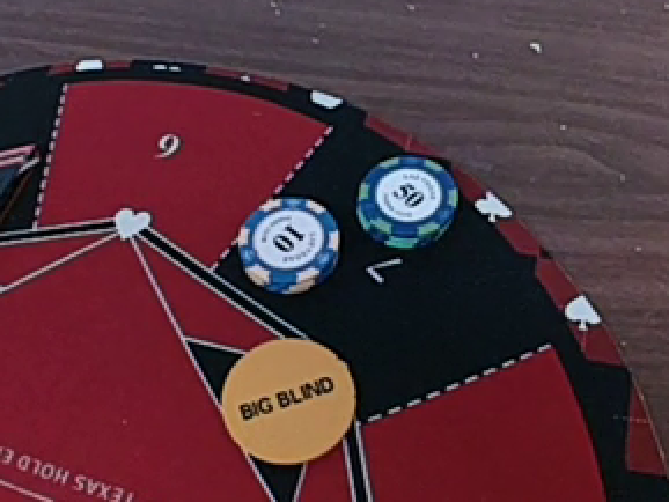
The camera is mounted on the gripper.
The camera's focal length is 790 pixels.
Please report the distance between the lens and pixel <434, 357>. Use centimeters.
28.9 cm

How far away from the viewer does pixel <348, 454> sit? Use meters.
0.272 m

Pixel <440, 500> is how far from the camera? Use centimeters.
26.0 cm

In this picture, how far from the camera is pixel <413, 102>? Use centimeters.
36.1 cm

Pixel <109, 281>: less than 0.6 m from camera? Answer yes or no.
yes

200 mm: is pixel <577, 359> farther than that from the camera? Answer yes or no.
yes

